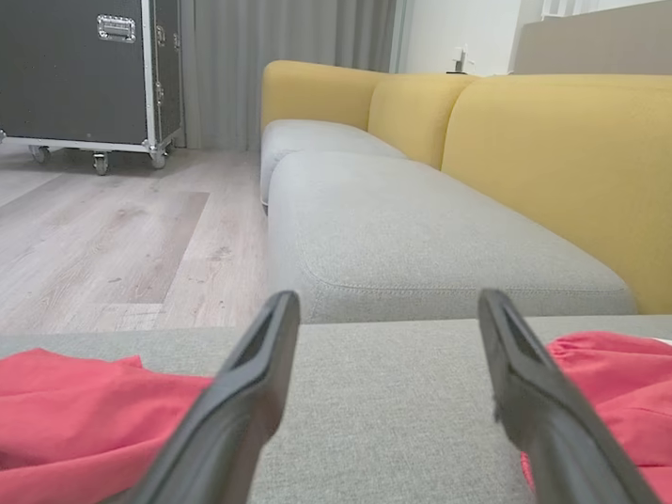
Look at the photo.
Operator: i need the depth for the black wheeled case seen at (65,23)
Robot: approximately 2.18 m
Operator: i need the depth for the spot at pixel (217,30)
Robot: approximately 3.28 m
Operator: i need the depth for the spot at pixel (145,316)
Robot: approximately 1.16 m
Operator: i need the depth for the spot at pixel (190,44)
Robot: approximately 3.29 m
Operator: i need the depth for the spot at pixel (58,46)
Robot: approximately 2.20 m
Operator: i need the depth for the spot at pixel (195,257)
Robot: approximately 1.52 m
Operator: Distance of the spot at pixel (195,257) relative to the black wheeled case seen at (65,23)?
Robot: approximately 1.44 m
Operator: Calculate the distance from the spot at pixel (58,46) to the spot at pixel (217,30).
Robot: approximately 1.30 m
